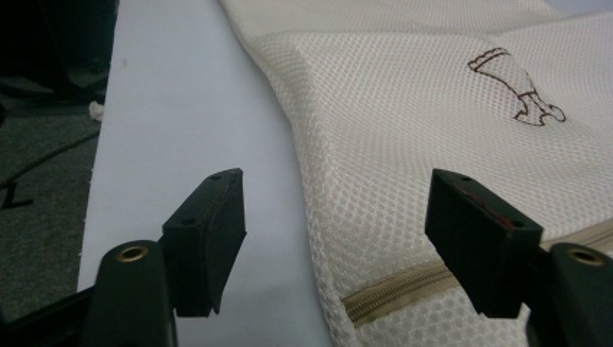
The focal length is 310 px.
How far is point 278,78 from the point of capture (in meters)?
0.195

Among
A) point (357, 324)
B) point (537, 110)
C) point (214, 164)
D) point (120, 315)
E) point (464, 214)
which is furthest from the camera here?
point (537, 110)

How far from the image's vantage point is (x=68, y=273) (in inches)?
29.90

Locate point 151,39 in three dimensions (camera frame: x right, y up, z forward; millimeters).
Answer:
(-119, 102, 238)

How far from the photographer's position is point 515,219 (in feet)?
0.234

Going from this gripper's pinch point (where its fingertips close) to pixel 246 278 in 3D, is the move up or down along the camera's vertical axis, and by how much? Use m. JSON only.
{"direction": "down", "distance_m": 0.035}

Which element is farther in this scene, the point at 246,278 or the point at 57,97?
the point at 57,97

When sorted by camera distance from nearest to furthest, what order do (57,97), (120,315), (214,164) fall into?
(120,315) < (214,164) < (57,97)

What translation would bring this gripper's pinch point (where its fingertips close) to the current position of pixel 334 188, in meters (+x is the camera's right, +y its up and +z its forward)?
(0.005, 0.000, 0.046)

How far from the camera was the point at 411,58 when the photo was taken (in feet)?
0.791

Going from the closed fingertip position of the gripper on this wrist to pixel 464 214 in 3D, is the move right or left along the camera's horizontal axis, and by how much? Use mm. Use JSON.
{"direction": "right", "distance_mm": 32}

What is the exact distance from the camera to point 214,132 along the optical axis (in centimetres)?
17.9

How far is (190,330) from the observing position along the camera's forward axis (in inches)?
4.40

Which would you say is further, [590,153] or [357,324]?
[590,153]

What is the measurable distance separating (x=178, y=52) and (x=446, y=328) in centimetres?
23.7

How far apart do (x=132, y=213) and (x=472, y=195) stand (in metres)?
0.134

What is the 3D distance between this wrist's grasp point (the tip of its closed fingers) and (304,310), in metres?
0.047

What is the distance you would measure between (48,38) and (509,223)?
1.400 metres

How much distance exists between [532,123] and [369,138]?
12.2cm

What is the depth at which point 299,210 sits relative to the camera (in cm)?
15.0

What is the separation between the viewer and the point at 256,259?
0.131m

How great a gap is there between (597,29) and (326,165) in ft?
1.076

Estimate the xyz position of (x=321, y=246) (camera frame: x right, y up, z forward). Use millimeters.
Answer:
(6, -31, 135)

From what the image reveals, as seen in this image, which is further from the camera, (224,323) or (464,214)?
(224,323)

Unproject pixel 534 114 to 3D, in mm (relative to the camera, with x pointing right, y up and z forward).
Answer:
(162, 42, 221)

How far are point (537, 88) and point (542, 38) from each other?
7.9cm

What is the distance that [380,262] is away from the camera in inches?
5.30
